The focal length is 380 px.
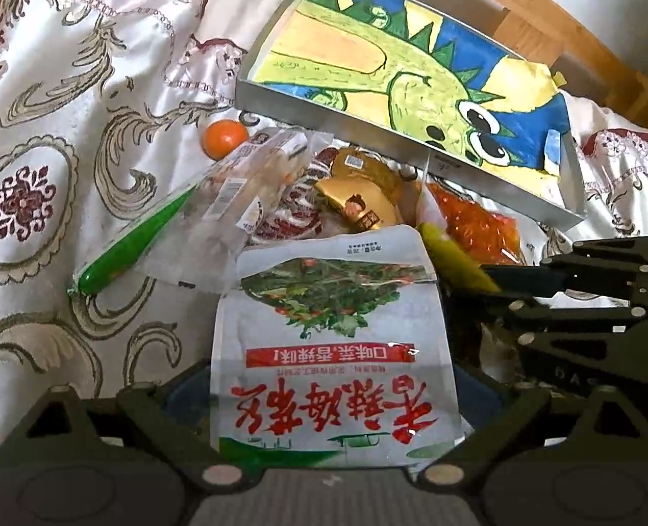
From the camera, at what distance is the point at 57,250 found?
158 millimetres

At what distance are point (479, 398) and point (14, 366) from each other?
0.183 metres

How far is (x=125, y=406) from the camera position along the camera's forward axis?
0.254 ft

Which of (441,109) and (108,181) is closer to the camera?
(108,181)

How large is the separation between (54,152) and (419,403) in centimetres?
21.3

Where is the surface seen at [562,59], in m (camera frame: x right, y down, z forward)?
(0.370, -0.324, 0.442)

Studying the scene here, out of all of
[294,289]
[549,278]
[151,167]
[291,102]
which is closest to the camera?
[294,289]

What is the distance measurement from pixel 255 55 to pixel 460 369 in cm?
29.5

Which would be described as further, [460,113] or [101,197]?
[460,113]

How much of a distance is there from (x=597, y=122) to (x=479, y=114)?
229 mm

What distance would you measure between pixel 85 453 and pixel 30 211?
14.8 cm

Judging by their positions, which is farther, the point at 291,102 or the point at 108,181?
the point at 291,102

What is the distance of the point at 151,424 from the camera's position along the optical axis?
72mm

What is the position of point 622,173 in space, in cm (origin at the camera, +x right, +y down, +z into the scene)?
(37.9, -11.8, 36.2)

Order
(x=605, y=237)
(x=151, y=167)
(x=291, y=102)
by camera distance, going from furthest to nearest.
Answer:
(x=605, y=237) > (x=291, y=102) > (x=151, y=167)

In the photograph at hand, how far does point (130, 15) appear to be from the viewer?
0.226m

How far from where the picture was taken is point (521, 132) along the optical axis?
383 millimetres

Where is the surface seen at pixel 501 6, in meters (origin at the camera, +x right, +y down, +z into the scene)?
(0.244, -0.361, 0.394)

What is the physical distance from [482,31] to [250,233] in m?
0.474

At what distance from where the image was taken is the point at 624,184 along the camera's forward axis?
35.9cm

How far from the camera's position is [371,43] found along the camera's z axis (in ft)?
1.211

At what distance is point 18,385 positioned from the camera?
0.115 m

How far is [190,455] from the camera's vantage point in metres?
0.062
